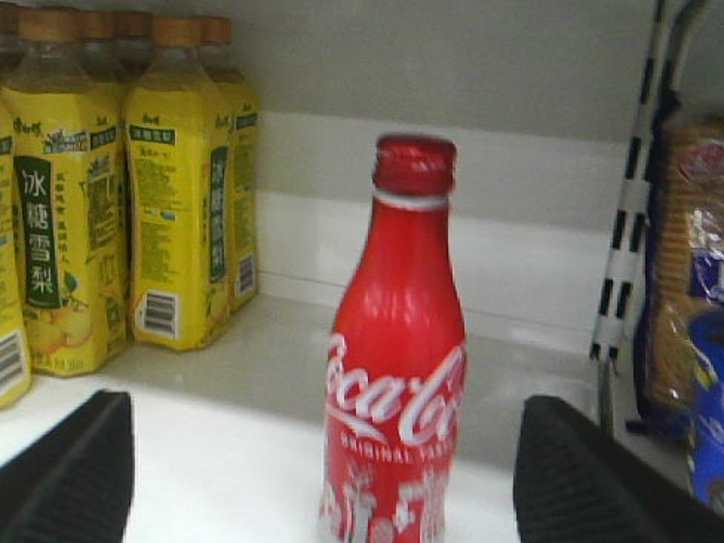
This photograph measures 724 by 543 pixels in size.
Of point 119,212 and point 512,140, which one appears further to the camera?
point 512,140

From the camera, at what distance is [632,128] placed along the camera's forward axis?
484 millimetres

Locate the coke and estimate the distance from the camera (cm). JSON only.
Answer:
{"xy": [395, 392], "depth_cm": 25.4}

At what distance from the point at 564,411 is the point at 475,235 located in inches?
16.92

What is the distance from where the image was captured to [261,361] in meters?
0.490

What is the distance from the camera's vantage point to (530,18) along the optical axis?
1.578 feet

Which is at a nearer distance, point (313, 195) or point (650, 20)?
point (650, 20)

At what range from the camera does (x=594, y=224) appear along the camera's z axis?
0.510 m

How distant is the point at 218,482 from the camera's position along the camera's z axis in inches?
14.36

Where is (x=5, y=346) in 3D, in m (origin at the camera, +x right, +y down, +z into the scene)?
(-0.197, 0.041, 0.401)

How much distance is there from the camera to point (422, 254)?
25.3 cm

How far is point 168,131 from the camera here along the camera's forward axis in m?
0.445

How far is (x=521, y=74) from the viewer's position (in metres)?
0.493

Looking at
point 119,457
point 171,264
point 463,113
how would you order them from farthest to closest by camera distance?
point 463,113
point 171,264
point 119,457

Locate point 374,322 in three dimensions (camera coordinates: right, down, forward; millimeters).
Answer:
(4, 18, 254)

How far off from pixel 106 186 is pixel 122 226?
0.036m

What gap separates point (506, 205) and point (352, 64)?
0.149 metres

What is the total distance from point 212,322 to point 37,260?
4.84 inches
